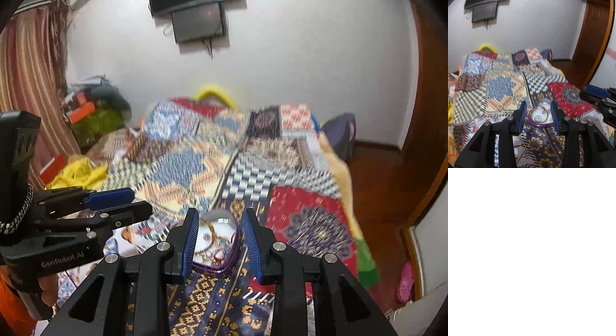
Which sits in front relative to the camera, the jewelry box near column 540, row 117 or point column 578, row 75?
(a) point column 578, row 75
(b) the jewelry box near column 540, row 117

(b) the jewelry box near column 540, row 117

Which sits in front relative to the camera, the bed near column 497, row 88 or point column 594, row 100?
(a) point column 594, row 100
(b) the bed near column 497, row 88

(a) point column 594, row 100

Which sits in front relative to the camera, point column 486, row 109 or point column 554, row 50?
(a) point column 486, row 109
(b) point column 554, row 50

(a) point column 486, row 109

Which sits in front relative to the camera, point column 515, row 137 or point column 571, row 54?
(a) point column 571, row 54
(b) point column 515, row 137

(b) point column 515, row 137

Where along the depth axis is point column 580, row 106, counting from the camera?
(a) 26.3 cm
(b) 13.1 cm

(a) 26.3 cm

